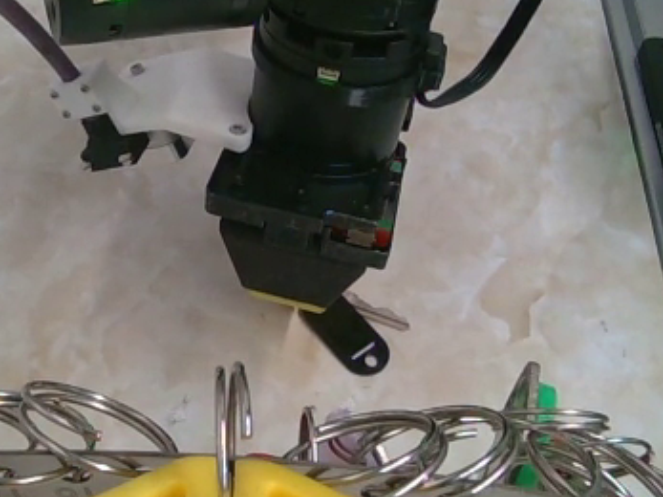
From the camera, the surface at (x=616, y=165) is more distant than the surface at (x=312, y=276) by 13.5 cm.
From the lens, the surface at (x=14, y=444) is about 30.4 cm away.
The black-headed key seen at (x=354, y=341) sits 34.6 cm from the camera.
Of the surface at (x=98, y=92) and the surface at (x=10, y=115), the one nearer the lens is the surface at (x=98, y=92).
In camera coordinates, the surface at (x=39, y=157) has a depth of 40.9 cm.
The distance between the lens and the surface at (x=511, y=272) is 38.4 cm.
